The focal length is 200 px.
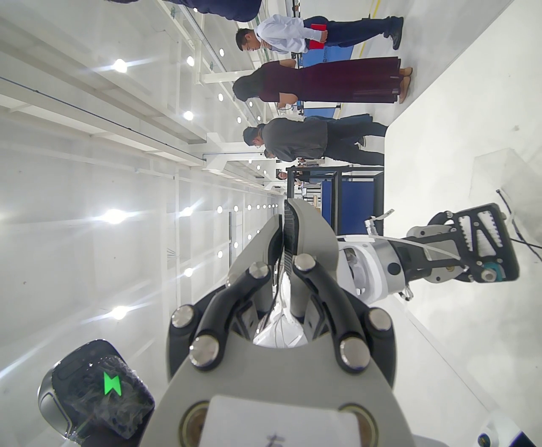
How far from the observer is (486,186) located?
1.061 ft

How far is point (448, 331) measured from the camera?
15.93 inches

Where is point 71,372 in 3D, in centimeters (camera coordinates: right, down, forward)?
(-42.3, 31.7, 36.1)

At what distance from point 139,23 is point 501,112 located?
4.453m

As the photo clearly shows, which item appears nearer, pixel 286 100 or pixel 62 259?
pixel 286 100

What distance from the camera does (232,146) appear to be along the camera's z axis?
14.028 ft

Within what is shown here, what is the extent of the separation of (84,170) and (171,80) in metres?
2.161

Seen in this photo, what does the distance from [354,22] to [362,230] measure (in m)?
1.965

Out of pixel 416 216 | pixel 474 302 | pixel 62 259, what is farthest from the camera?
pixel 62 259

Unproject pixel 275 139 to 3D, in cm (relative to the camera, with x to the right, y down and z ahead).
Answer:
(-2.1, -70.6, 186.8)

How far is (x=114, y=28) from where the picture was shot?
8.038ft

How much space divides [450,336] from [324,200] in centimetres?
140.1

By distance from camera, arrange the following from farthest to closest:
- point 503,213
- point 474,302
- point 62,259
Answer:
point 62,259
point 474,302
point 503,213

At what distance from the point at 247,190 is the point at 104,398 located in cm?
576.8

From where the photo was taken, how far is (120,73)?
2.565 m

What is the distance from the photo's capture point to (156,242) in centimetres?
337.3

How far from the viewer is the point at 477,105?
33.4cm

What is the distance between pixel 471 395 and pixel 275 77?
2.189 meters

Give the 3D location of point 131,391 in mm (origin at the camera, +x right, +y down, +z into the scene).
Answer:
(-324, 384, 409)

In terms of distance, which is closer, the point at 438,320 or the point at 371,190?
the point at 438,320

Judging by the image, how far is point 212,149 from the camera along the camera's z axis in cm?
429.4

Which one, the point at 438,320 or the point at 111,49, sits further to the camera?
the point at 111,49

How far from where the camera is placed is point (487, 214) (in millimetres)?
167
